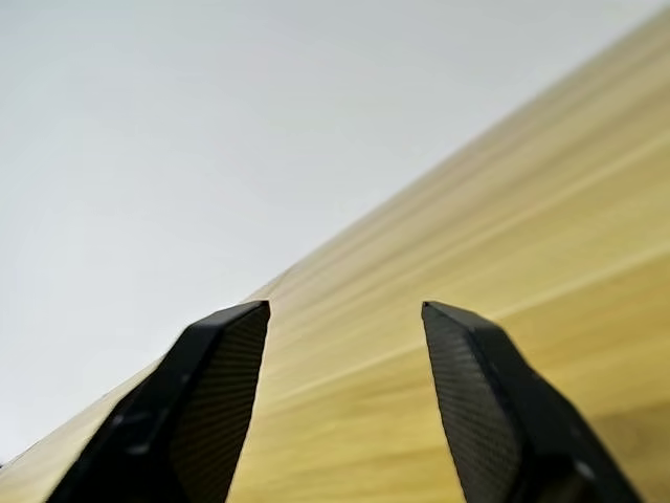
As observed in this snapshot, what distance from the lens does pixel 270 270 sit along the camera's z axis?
2.252ft

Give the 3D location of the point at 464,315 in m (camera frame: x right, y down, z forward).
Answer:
(0.031, 0.012, 0.081)

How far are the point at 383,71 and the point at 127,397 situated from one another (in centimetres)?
53.7

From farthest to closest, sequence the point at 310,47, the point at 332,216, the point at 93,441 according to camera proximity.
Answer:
the point at 332,216 > the point at 310,47 > the point at 93,441

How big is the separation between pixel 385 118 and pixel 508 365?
519 millimetres

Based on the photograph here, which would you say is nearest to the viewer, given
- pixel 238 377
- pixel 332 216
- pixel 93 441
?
pixel 93 441

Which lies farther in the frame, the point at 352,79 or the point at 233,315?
the point at 352,79

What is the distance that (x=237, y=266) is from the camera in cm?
69.1

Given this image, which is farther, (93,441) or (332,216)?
(332,216)

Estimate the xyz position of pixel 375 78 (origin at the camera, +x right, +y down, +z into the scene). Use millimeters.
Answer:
(50, -291, 483)

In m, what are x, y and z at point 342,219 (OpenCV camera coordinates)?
(0.001, -0.099, 0.621)

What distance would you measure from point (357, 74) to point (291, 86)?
0.107 meters

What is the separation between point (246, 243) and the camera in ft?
2.187

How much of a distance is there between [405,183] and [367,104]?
14.3 centimetres

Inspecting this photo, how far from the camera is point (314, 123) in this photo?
0.533 meters

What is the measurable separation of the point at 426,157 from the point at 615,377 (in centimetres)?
46.0

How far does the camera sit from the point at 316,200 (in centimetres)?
61.0

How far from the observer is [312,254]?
649mm

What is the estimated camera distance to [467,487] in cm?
7.2

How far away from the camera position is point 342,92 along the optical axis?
50.1cm

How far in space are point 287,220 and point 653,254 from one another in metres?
0.554

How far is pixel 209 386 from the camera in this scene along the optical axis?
6.2 cm
